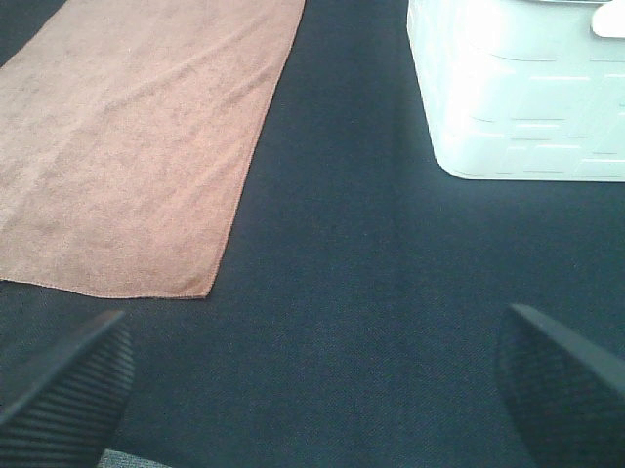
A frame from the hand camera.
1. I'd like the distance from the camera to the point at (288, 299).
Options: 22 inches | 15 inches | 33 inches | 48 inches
15 inches
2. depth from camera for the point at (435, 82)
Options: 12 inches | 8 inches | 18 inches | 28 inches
18 inches
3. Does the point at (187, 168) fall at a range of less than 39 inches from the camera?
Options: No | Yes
Yes
